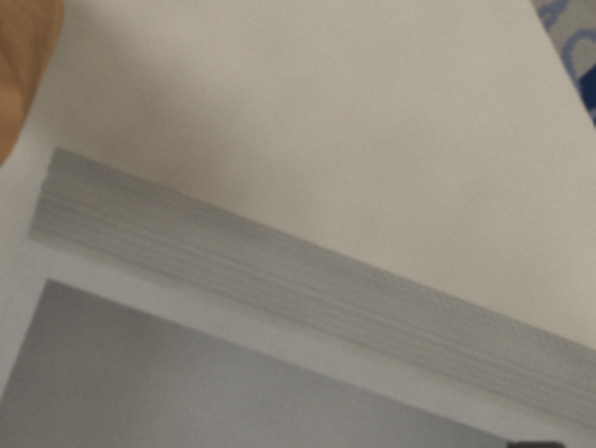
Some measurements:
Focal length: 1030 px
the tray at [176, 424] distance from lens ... 206 mm
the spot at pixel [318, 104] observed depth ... 181 mm
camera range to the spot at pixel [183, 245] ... 169 mm
